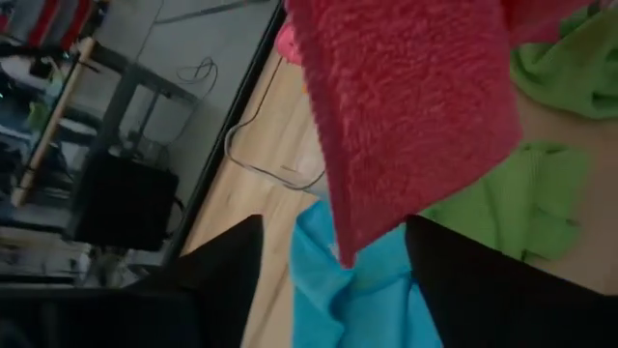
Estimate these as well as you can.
Give me the side offset to the soft pink microfiber towel seen at [407, 57], measured from the fingertips.
Answer: Right by 19 mm.
If I'm looking through this camera, how far away is the blue towel seen at [361, 309]?
A) 304 mm
B) 1405 mm
C) 3018 mm
D) 654 mm
Answer: A
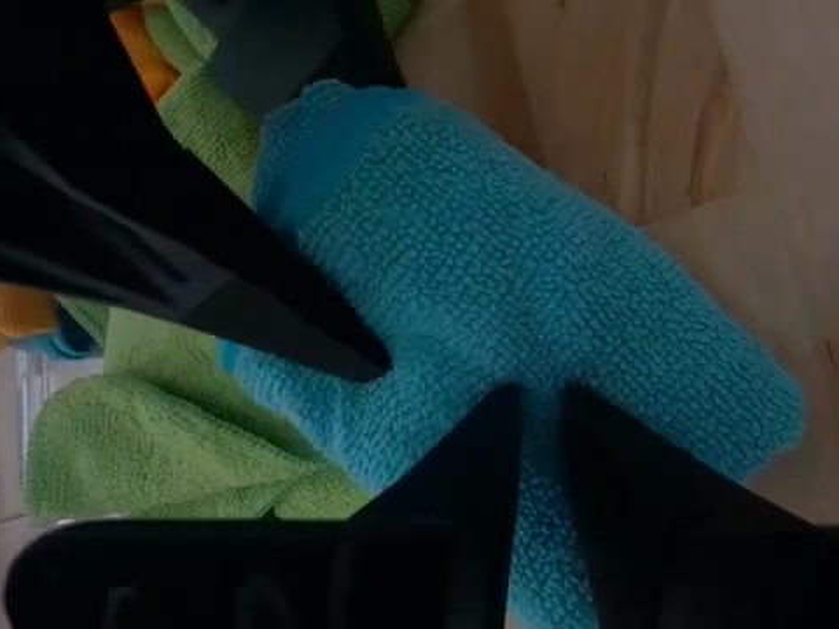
Give me the side offset to the blue cloth seen at [513, 289], measured from the fingertips.
Answer: Left by 8 mm.
If I'm looking through this camera, how far away is the blue cloth seen at [513, 289]?
A) 50 mm
B) 102 mm
Answer: B
